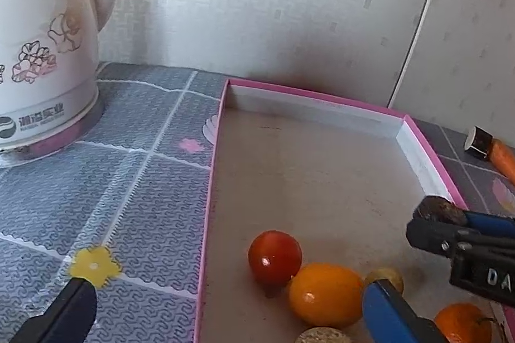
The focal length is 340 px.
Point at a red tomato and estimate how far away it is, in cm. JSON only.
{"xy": [275, 257], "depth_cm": 16.8}
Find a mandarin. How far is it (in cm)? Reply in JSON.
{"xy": [462, 327], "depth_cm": 13.2}
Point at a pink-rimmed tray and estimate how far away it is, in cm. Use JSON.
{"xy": [422, 151], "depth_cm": 27.5}
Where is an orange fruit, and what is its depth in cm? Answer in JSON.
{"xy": [325, 294], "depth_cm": 14.7}
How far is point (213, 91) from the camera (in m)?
0.339
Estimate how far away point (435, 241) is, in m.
0.166
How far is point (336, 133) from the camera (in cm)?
31.1
